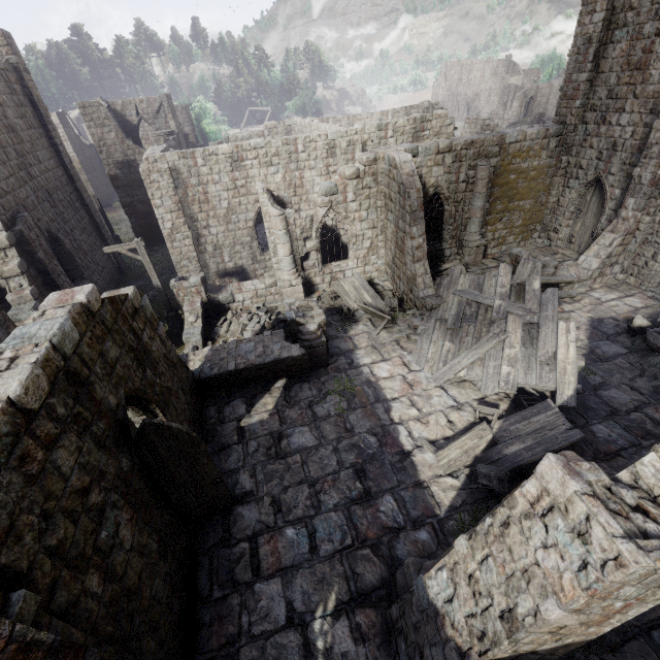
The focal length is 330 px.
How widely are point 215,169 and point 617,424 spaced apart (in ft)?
61.7

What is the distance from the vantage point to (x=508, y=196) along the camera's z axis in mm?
17234

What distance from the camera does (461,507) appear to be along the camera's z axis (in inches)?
315

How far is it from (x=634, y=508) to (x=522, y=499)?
4.15 ft

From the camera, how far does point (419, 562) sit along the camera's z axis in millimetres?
6574

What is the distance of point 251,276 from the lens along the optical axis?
19.8 meters

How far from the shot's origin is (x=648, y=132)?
13273 mm

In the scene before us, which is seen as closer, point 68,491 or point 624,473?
point 68,491

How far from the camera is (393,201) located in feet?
47.5

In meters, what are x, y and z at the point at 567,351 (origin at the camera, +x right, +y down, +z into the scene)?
(7.34, 0.65, 10.20)

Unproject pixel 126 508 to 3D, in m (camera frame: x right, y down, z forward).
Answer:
(-3.44, 3.02, 5.57)

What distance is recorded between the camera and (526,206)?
17.9 meters

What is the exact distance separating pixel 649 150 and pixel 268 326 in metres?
16.9

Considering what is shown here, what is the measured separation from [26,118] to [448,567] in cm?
2521

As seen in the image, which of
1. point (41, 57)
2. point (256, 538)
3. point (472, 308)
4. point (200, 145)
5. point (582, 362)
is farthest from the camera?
point (41, 57)

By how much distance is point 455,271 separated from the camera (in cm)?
1450

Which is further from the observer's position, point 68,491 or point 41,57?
point 41,57

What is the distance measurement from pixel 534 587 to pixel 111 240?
90.5 feet

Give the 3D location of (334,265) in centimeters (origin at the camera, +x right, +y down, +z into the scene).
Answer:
(24, -332, 1702)

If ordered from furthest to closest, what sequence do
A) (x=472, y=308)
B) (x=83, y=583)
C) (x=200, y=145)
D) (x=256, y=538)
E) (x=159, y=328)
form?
(x=200, y=145) → (x=472, y=308) → (x=159, y=328) → (x=256, y=538) → (x=83, y=583)

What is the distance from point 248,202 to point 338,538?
626 inches

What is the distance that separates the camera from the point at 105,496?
5.10 metres

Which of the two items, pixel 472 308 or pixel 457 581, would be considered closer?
pixel 457 581
